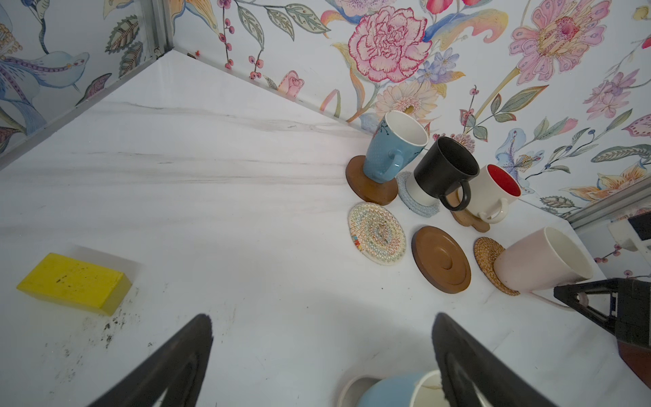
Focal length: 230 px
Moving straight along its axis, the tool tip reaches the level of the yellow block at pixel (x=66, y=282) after 7.6 cm.
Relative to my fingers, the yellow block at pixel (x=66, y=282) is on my left.
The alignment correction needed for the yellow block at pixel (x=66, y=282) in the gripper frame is 21.0 cm left and 5.4 cm down.
